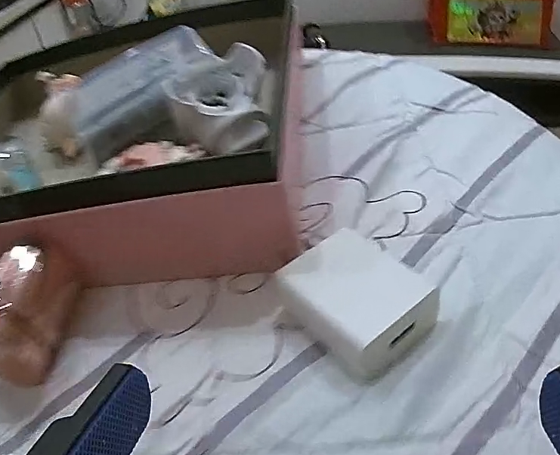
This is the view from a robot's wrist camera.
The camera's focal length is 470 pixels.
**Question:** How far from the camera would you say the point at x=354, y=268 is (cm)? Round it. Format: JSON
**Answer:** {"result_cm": 17}

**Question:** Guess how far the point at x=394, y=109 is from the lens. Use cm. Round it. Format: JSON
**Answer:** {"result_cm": 28}

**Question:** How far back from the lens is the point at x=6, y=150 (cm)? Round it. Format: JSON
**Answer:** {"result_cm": 26}

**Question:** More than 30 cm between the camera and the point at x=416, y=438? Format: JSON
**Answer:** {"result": false}

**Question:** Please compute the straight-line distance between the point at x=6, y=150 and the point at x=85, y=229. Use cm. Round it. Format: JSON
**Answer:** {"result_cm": 13}

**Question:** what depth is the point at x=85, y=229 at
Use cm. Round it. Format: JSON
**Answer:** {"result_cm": 19}

